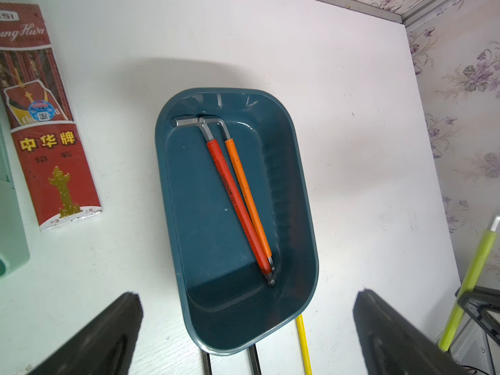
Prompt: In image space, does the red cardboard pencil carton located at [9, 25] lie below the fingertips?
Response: no

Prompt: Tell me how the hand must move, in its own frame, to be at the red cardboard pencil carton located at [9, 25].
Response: left 8.5 inches / up 4.2 inches / forward 6.9 inches

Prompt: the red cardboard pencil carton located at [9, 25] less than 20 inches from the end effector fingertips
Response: yes

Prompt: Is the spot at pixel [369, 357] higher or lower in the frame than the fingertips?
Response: lower

